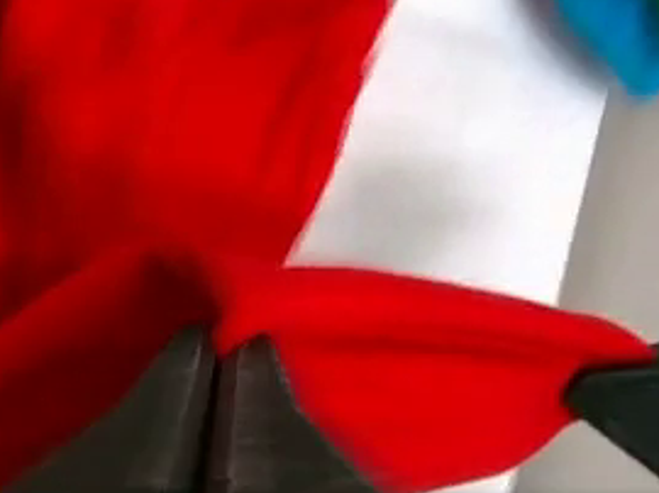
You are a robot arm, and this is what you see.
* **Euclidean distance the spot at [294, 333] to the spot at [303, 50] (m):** 0.229
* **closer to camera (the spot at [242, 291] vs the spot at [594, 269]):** spot at [242, 291]
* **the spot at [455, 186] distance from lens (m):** 0.539
